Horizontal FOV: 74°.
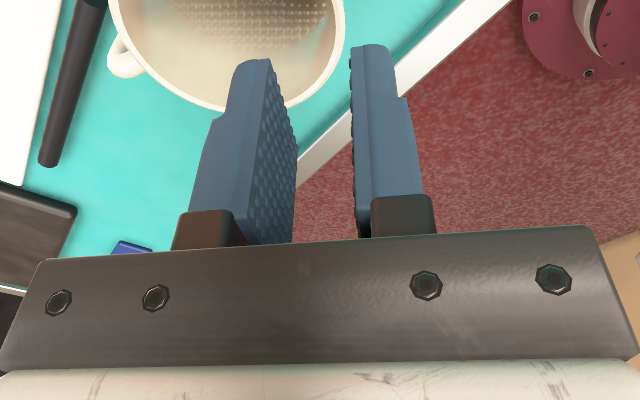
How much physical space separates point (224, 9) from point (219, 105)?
71 millimetres

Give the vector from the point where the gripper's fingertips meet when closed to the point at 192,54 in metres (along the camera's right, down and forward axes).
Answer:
(-0.061, -0.040, 0.072)

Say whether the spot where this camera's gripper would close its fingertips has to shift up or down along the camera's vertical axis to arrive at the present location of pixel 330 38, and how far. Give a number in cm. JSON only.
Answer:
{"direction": "up", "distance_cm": 3.9}

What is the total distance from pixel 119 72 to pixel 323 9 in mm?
100

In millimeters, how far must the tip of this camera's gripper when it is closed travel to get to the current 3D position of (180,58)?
99

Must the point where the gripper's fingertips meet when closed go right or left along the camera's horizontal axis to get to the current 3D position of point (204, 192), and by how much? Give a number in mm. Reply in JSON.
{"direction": "left", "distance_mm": 25}

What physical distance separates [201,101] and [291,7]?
0.276 ft

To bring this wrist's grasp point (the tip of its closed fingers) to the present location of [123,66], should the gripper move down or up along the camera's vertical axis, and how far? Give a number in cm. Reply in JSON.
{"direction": "up", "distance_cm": 3.1}

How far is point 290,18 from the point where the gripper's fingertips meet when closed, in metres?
0.12

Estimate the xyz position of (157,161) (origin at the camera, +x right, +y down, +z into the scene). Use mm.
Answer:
(-144, -34, 375)

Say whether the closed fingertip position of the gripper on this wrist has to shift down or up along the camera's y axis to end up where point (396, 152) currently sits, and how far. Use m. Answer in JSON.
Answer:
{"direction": "down", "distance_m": 0.019}

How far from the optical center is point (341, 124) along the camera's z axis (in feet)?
1.04

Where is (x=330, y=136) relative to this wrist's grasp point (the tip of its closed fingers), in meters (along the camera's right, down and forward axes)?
(0.008, -0.020, 0.198)

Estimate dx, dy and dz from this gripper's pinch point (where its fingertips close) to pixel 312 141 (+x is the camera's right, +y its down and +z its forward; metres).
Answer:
(-0.006, -0.018, 0.208)

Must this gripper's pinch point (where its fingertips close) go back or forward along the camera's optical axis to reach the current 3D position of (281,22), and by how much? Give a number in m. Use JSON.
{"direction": "forward", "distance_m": 0.101}

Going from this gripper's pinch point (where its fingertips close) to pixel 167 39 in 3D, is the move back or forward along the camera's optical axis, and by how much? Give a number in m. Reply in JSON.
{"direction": "forward", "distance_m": 0.062}

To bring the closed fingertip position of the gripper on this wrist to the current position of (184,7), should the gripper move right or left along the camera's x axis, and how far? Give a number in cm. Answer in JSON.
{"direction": "left", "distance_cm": 6.7}

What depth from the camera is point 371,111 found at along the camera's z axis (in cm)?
9.5

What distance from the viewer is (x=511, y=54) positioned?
3.628 feet

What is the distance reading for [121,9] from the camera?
0.16m
